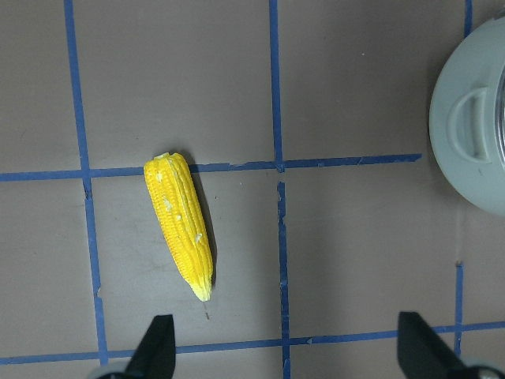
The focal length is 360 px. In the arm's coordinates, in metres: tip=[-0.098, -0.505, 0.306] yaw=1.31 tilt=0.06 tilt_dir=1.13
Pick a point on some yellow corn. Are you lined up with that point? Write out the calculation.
Yellow corn: pixel (181, 222)
Spot straight below the gripper: (250, 207)
Error right in the image ≈ -0.082 m
Error up in the image ≈ -0.006 m
Image right, in the arm's axes = (cos(yaw), sin(yaw)) = (cos(1.31), sin(1.31)) = (0.258, 0.966)
Image up, in the arm's axes = (-sin(yaw), cos(yaw)) = (-0.966, 0.258)
Move = error right · image right + error up · image up = -0.082 · (0.258, 0.966) + (-0.006) · (-0.966, 0.258) = (-0.015, -0.081) m
Target = tip + move = (-0.098, -0.505) + (-0.015, -0.081) = (-0.113, -0.586) m
Length of the move = √((-0.015)² + (-0.081)²) = 0.082 m
Lined up (within 0.02 m)? 0.082 ≥ 0.02, so no
